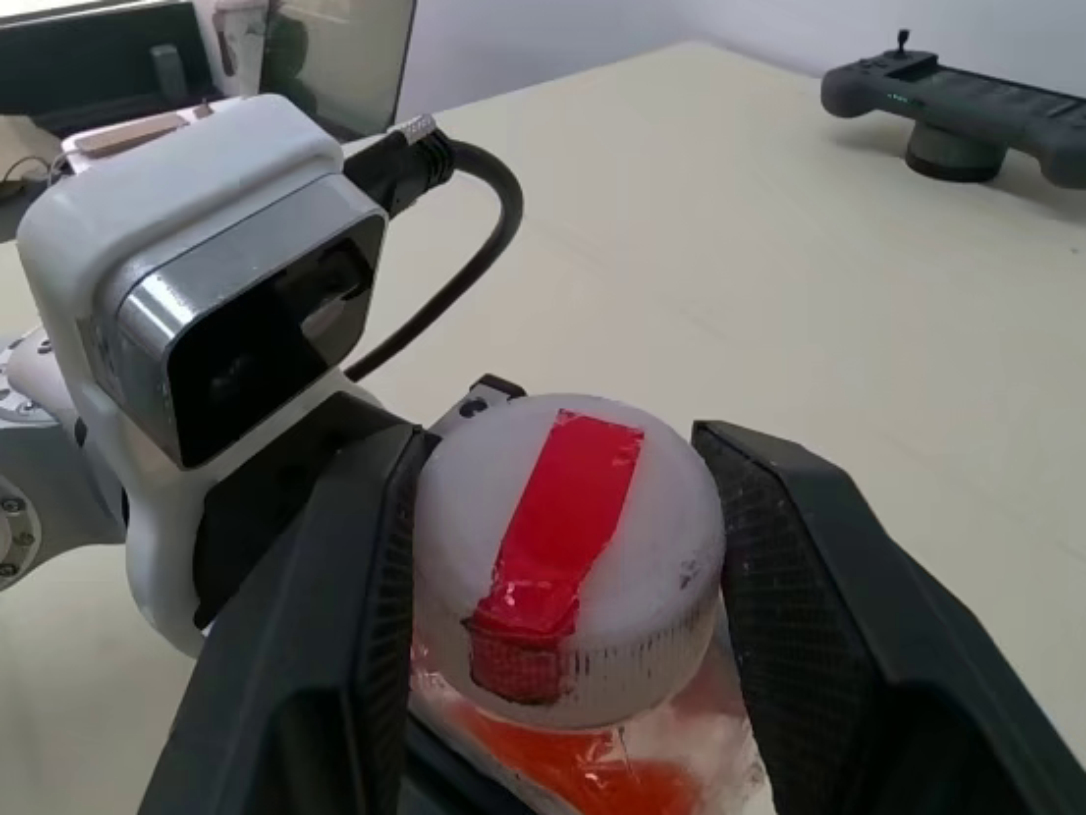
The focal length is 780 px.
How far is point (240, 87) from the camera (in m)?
1.204
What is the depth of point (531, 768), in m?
0.120
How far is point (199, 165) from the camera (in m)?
0.107
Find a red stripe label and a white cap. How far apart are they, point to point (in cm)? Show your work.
Red stripe label: pixel (566, 515), depth ≈ 8.6 cm
White cap: pixel (633, 647), depth ≈ 7.9 cm
Offset across the image ≈ 1.4 cm
Depth offset = 8.6 − 7.9 = 0.7 cm
Total distance = √(offset across the image² + depth offset²) = √(1.4² + 0.7²) = 1.6 cm
